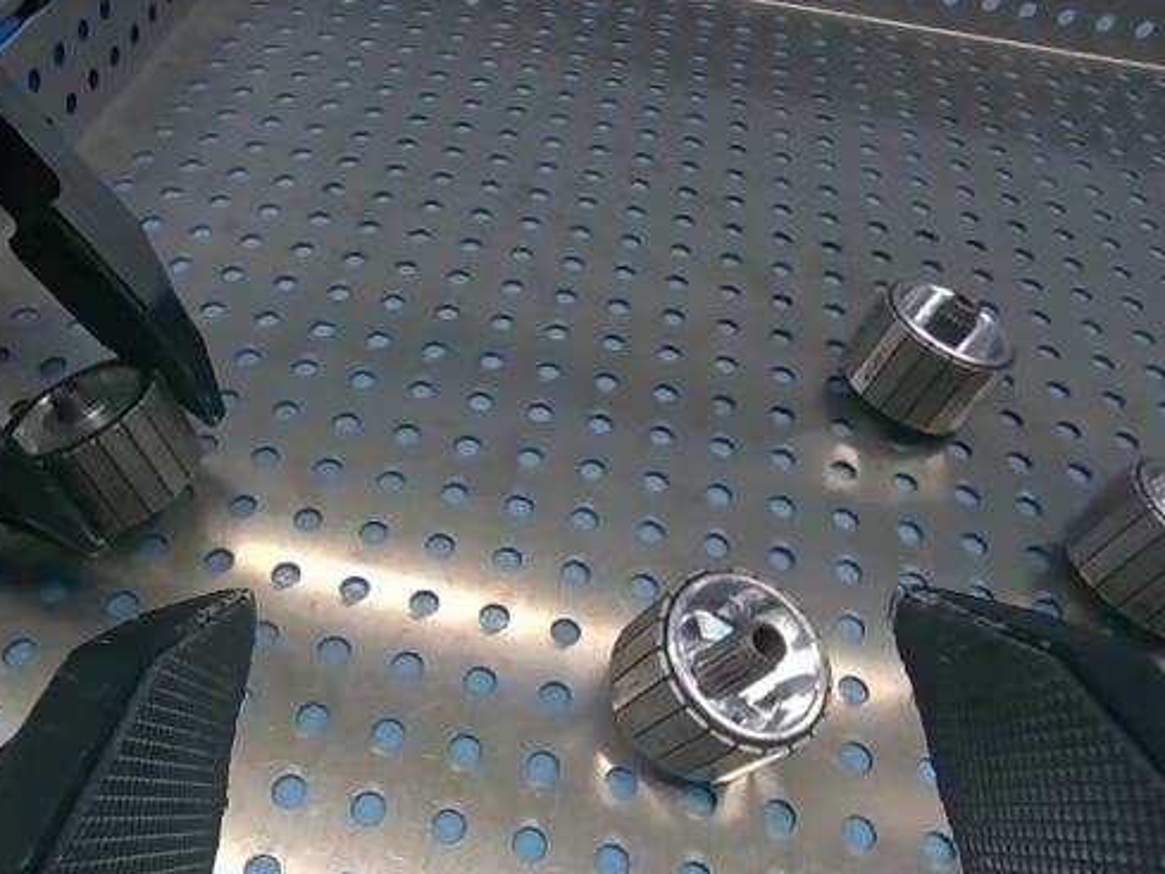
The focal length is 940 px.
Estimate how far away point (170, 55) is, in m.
0.344
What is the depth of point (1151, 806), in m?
0.065
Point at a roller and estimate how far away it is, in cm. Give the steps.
Pixel: (718, 672)
Endpoints: (629, 746), (804, 615)
Apparent span = √((804 - 629)² + (746 - 615)²) = 219 px
Real span ≈ 4.3 cm
Depth = focal length · real span / apparent span = 940 · 4.3 / 219 = 18.5 cm
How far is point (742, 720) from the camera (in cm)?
17.0
